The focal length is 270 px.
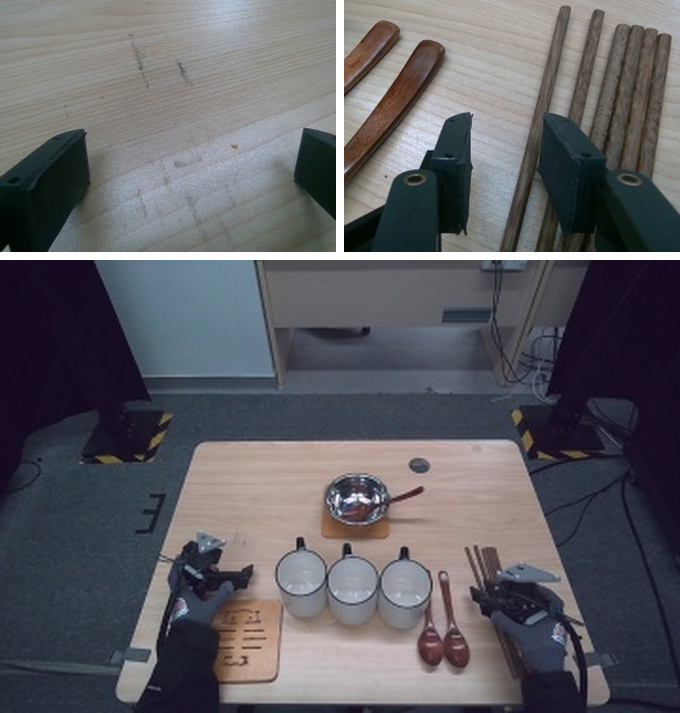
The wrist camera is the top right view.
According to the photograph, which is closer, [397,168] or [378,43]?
[397,168]

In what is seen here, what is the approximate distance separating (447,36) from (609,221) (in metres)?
0.127

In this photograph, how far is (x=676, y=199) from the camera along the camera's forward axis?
11.6cm

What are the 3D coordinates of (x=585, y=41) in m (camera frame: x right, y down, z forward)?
(0.039, -0.046, 0.152)

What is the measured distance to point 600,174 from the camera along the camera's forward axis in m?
0.074

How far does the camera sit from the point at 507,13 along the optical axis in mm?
163

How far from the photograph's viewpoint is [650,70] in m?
0.138

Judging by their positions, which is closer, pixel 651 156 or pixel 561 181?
pixel 561 181

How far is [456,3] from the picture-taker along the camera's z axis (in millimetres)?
166

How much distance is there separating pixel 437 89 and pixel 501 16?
62mm

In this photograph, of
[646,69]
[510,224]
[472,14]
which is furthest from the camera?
[472,14]

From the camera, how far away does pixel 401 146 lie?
12.1 cm

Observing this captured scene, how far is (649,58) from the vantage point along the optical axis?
141 mm

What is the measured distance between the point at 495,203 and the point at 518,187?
0.039 ft

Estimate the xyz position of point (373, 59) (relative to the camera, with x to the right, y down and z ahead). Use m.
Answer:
(-0.074, -0.036, 0.137)

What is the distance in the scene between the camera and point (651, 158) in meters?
0.117

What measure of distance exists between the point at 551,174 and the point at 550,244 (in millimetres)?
31

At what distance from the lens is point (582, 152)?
0.074 meters

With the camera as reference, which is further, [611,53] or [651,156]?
[611,53]

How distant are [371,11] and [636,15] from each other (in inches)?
6.37

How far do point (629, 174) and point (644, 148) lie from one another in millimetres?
53

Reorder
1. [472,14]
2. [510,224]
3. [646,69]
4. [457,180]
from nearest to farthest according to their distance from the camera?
1. [457,180]
2. [510,224]
3. [646,69]
4. [472,14]

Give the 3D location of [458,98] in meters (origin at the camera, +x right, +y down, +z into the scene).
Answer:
(-0.027, -0.014, 0.134)
